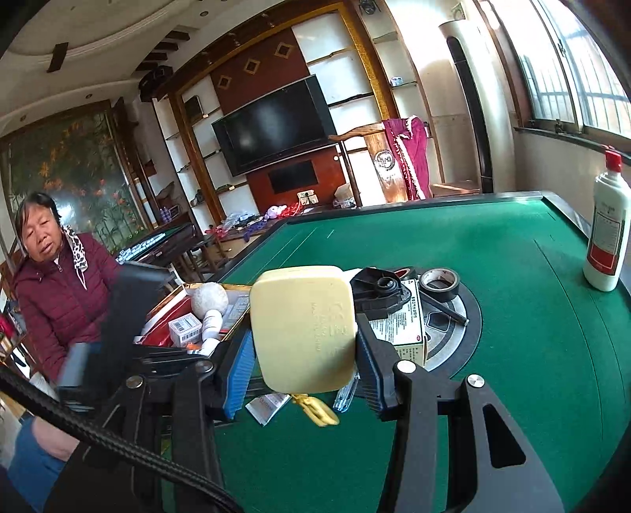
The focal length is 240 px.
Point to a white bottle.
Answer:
(607, 233)

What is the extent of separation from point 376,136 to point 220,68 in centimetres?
208.2

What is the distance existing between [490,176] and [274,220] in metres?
1.98

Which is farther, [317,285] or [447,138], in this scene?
[447,138]

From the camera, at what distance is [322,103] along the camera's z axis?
173.1 centimetres

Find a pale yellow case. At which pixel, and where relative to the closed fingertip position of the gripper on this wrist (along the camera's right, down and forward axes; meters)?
[303, 327], offset (-0.001, -0.007, -0.028)

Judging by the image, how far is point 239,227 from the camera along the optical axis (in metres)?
2.58

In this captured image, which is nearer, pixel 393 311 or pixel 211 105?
pixel 393 311

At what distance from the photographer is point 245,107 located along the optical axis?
196.3 centimetres

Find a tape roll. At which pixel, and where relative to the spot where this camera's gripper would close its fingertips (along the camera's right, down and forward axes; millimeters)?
(440,282), offset (192, -4, 174)

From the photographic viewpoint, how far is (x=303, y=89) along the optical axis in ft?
5.61

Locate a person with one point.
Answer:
[59, 284]

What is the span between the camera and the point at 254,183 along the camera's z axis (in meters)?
2.48

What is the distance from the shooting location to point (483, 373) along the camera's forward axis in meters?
0.17

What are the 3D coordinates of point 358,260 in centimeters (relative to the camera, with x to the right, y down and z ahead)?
(10.3, 0.1, 44.0)

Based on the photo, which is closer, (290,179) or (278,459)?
(278,459)

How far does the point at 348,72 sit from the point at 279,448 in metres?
2.30

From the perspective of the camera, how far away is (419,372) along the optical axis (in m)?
0.07

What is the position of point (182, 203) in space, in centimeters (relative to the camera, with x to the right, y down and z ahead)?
(-160.7, -74.4, 291.7)

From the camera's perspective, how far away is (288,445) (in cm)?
17.7

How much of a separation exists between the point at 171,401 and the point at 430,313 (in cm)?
28.5

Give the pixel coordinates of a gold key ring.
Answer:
(315, 408)
